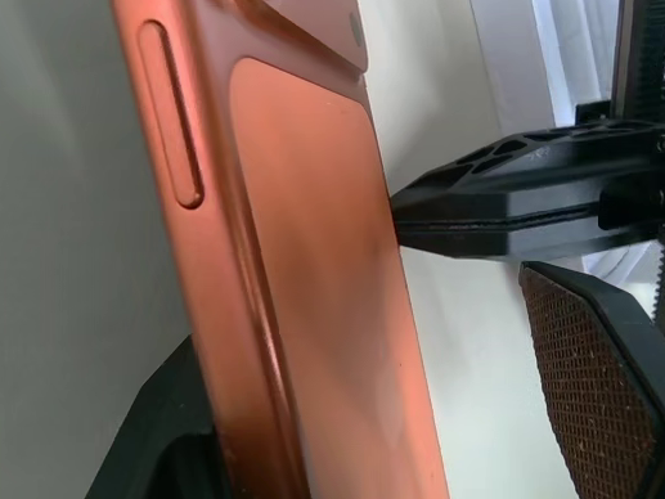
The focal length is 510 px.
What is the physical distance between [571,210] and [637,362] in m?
0.062

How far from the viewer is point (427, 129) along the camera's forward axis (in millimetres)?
153

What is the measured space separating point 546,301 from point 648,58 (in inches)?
3.65

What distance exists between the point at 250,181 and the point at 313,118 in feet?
0.079

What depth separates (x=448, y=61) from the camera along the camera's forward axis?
0.531 feet

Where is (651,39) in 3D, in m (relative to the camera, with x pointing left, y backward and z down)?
(-0.089, -0.134, -0.059)

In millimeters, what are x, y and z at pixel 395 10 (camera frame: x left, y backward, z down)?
(-18, -145, -70)

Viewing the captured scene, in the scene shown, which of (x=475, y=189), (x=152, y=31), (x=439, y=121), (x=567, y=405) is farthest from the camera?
(x=439, y=121)

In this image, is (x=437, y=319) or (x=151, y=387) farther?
(x=437, y=319)

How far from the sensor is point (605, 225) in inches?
4.74

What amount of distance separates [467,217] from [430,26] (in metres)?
0.075

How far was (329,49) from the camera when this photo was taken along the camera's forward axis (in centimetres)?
9.0

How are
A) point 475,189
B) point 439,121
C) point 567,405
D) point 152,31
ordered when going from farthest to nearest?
point 439,121 > point 475,189 > point 567,405 > point 152,31

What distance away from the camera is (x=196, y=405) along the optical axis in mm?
66

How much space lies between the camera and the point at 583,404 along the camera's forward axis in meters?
0.073

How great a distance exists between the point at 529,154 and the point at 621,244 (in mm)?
37

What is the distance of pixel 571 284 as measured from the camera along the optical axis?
0.081 metres

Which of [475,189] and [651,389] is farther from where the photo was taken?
[475,189]

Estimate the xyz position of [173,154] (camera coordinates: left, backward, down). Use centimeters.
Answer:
(1.7, -5.4, -1.0)

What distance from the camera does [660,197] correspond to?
11.8cm

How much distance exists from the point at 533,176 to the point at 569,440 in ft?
0.195

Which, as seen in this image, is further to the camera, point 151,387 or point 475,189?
point 475,189

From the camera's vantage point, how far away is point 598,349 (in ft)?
0.227
